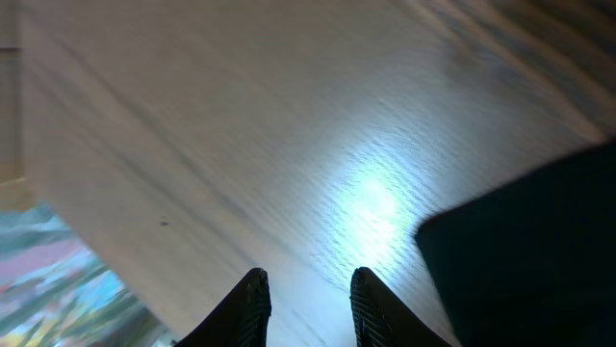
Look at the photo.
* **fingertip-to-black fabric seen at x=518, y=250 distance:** 0.149 m.
